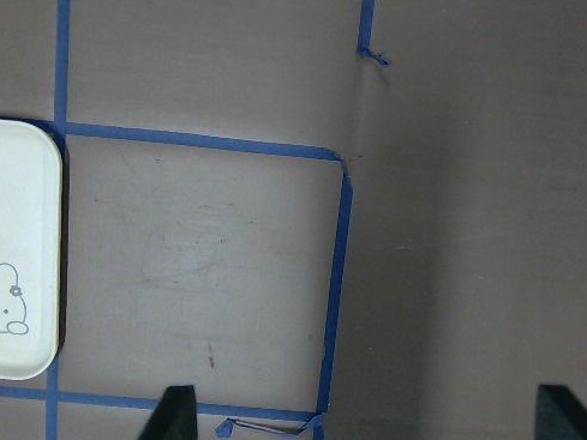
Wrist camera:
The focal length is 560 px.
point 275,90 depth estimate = 45.3 centimetres
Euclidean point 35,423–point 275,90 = 36.9 centimetres
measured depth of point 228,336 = 50.0 centimetres
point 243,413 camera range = 51.5 centimetres
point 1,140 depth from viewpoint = 46.8 centimetres
